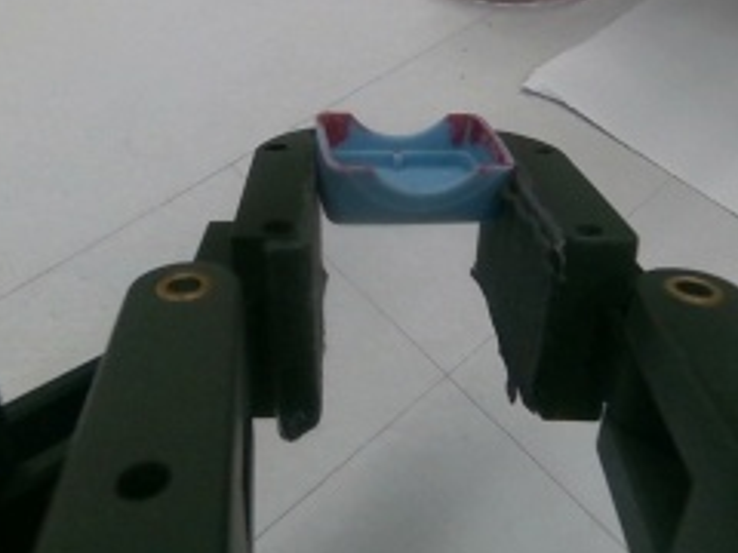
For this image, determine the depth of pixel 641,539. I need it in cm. roughly 7.7 cm
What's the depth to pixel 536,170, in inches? roughly 4.1 in
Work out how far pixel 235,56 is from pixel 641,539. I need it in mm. roughly 199 mm
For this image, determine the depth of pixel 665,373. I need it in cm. roughly 7.2 cm
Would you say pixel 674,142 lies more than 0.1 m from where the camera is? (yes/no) yes
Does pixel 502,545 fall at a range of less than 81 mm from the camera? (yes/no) no
